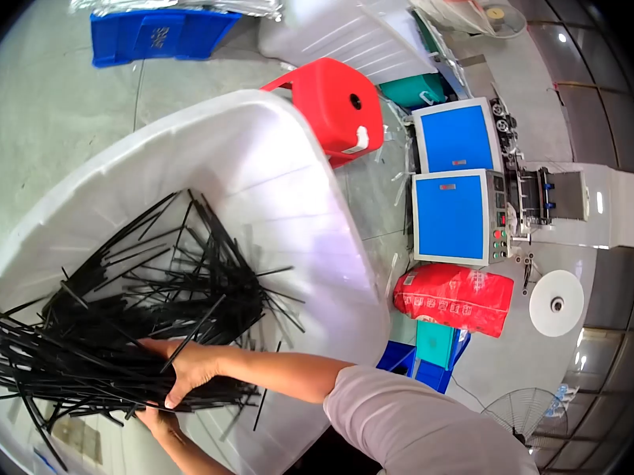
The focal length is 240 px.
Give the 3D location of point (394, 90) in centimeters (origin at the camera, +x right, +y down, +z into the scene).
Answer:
(46.0, -87.2, 119.8)

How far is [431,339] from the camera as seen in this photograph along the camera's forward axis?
4.638 ft

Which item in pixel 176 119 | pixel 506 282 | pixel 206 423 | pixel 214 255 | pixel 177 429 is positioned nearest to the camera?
pixel 176 119

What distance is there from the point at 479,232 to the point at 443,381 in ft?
4.284

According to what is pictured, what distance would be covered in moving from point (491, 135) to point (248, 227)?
1.237 m

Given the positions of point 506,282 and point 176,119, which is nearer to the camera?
point 176,119

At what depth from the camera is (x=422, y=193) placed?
1.132 m

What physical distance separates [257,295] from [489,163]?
1.235m

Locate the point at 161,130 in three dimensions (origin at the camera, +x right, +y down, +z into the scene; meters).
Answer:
(-0.153, -0.111, 0.190)

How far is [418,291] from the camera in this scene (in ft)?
3.945

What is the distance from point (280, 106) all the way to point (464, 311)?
1.214 meters

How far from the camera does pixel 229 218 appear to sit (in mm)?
586

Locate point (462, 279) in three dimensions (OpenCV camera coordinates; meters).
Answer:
(0.744, 0.201, 1.068)

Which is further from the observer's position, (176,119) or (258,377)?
(258,377)

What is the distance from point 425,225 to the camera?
114.6cm

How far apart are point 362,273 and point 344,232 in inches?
3.15

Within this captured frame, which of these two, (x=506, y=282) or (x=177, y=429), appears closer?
(x=177, y=429)

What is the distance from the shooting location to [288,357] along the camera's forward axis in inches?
11.24

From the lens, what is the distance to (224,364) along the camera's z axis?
0.270 meters

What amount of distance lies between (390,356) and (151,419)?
1.003m

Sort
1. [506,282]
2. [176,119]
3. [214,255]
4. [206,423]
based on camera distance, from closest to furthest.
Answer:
[176,119] < [206,423] < [214,255] < [506,282]

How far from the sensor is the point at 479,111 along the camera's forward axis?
95.0 cm

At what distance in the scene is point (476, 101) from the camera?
94.8cm
